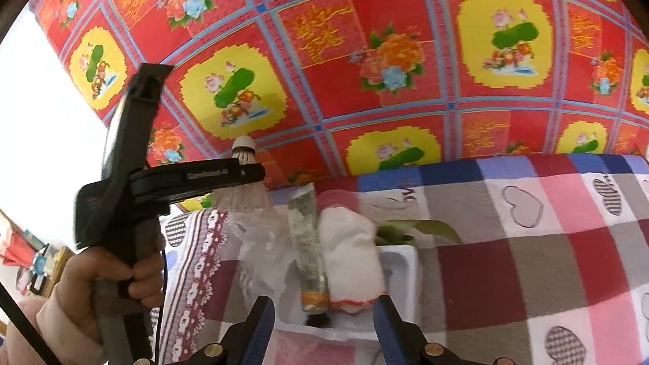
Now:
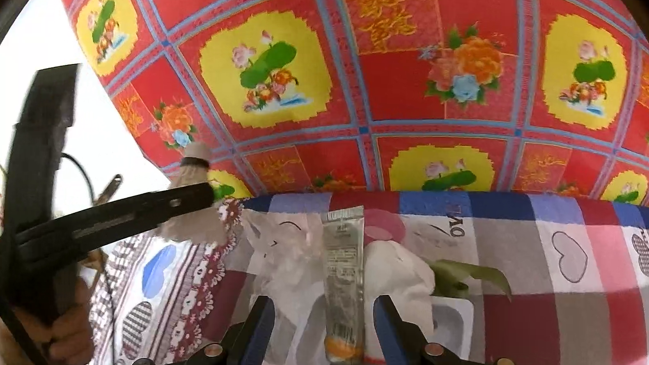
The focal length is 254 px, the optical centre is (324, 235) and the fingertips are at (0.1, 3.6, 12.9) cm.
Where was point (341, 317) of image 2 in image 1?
[308, 272]
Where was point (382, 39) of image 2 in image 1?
[318, 53]
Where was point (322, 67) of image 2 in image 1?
[276, 84]
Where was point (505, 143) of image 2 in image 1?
[441, 117]
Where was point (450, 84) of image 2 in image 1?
[380, 77]
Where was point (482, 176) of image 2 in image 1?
[429, 150]
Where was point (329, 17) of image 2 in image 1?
[275, 43]
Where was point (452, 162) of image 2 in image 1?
[399, 142]
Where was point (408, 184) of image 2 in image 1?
[366, 167]
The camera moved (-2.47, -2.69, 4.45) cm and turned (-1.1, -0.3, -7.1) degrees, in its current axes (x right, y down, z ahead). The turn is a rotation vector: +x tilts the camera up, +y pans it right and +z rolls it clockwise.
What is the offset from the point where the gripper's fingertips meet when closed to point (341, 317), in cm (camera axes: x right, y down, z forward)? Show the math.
Match in image 1: (308, 272)
Lens distortion: small
With the camera's turn undone = (308, 272) rotated by (1.1, 0.3, 7.1) degrees = (305, 265)
Disparity in y = 265 - 317 = -52 px
Pixels from centre = 265 - 235 = 30 px
Depth = (focal length * move down - pixels from centre * move ahead) / disparity = (254 * (-2.69) - 30 * 4.45) / (-52) = (-683.26 - 133.5) / (-52) = -816.76 / (-52) = 15.7 cm
Right of the camera = (x - centre x) * depth / focal length = (341 - 324) * 15.7 / 254 = 1.1 cm
Down from the camera = (y - centre y) * depth / focal length = (317 - 235) * 15.7 / 254 = 5.1 cm
From the fingertips = (right, down, depth) - fingertips = (1.1, 5.1, 15.7) - (0.1, 3.6, 12.9) = (1.0, 1.5, 2.8) cm
Between the fingers? no
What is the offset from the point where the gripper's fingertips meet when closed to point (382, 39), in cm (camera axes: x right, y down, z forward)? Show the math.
Match in image 1: (318, 53)
Lens distortion: too large to triangulate
Estimated depth ~ 13.2 cm
Right of the camera ~ 4.0 cm
Down from the camera ~ -13.5 cm
From the fingertips = (right, down, depth) - fingertips = (4.0, -13.5, 13.2) - (0.1, 3.6, 12.9) = (3.9, -17.1, 0.3) cm
Between the fingers? no
